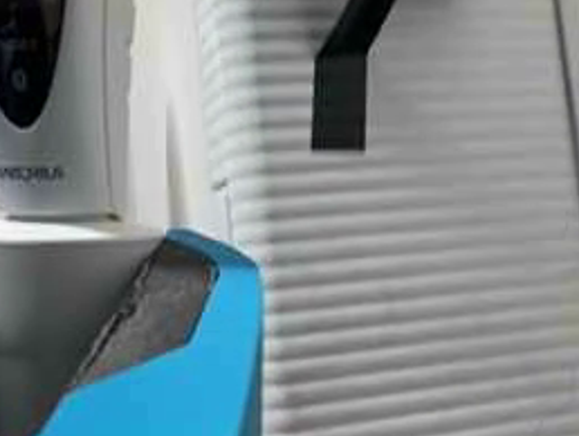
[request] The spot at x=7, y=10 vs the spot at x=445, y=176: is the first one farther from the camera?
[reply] No
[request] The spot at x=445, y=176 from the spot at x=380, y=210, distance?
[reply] 2.7 centimeters
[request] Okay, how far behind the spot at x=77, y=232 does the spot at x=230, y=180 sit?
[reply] 20.2 centimeters
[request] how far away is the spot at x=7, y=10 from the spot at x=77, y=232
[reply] 2.9 centimeters
